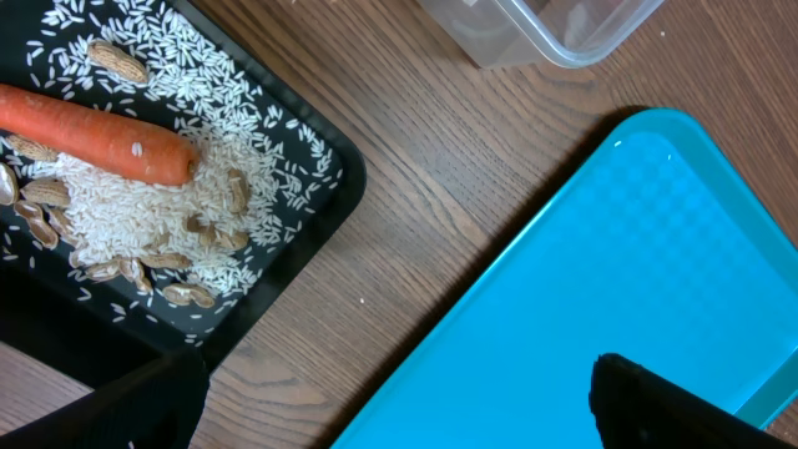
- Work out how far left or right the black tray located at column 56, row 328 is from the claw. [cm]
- left by 18.9 centimetres
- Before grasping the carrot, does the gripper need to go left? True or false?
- true
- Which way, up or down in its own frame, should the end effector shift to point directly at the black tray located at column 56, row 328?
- down
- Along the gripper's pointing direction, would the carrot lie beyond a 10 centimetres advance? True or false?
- true
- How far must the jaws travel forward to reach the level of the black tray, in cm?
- around 10.2 centimetres
